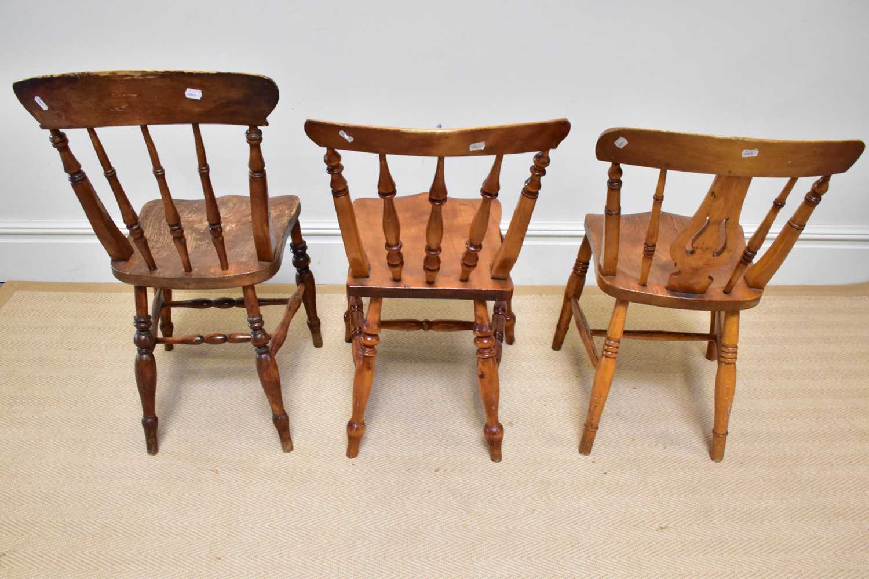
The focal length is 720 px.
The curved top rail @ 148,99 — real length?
415 millimeters or so.
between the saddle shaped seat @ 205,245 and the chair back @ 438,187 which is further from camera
The saddle shaped seat, by depth.
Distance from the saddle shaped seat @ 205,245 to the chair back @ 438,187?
I'd say 539 millimeters.
